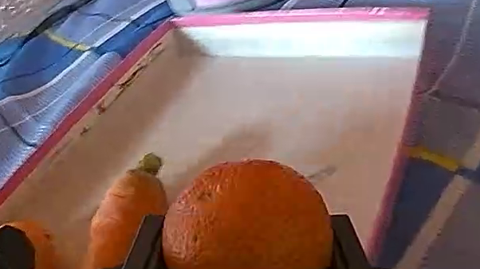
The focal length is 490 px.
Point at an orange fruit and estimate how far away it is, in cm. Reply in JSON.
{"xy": [246, 243], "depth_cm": 9.5}
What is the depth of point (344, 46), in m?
0.29
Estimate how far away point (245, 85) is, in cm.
30.4
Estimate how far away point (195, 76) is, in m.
0.33
